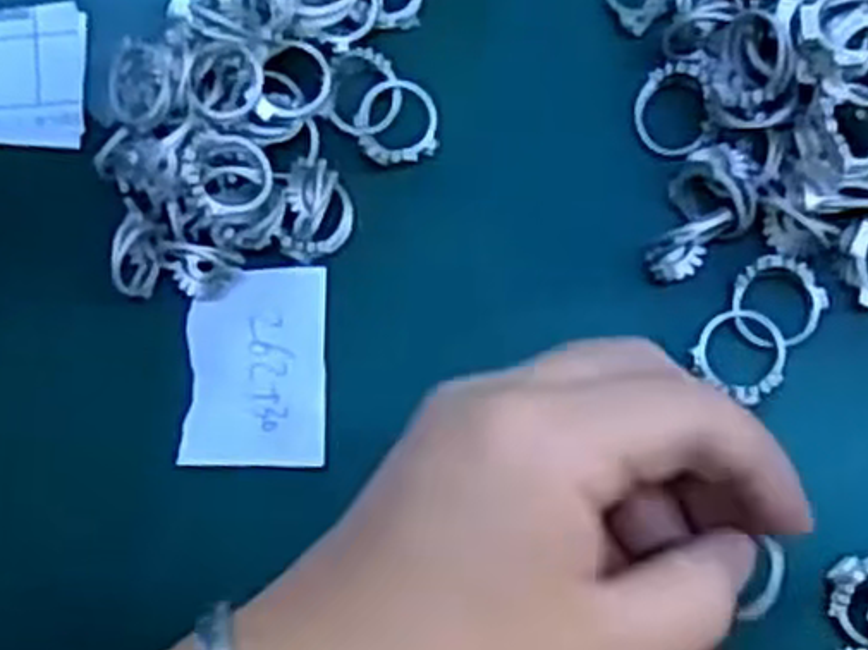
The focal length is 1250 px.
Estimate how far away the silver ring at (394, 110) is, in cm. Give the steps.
Opposite edges: (395, 80), (395, 166)
Physical size ≈ 2.2 cm
Apparent size = 166 - 80 = 86 px
Depth = focal length · physical size / apparent size = 1250 · 2.2 / 86 = 32.0 cm
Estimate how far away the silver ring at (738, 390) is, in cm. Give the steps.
Opposite edges: (702, 328), (782, 380)
Physical size ≈ 2.3 cm
Apparent size = √((782 - 702)² + (380 - 328)²) = 95 px
Depth = focal length · physical size / apparent size = 1250 · 2.3 / 95 = 30.3 cm
